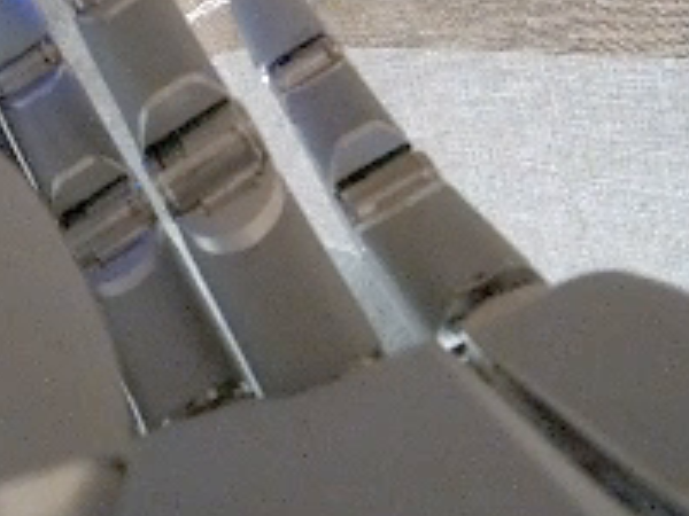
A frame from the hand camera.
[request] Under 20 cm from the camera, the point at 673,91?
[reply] no
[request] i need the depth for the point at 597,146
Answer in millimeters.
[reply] 580 mm
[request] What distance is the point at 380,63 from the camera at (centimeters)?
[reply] 64.1 cm
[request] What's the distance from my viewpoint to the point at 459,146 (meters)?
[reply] 0.652 m
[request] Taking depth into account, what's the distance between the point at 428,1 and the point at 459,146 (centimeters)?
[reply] 11.9 cm
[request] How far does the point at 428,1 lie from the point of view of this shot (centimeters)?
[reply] 57.4 cm
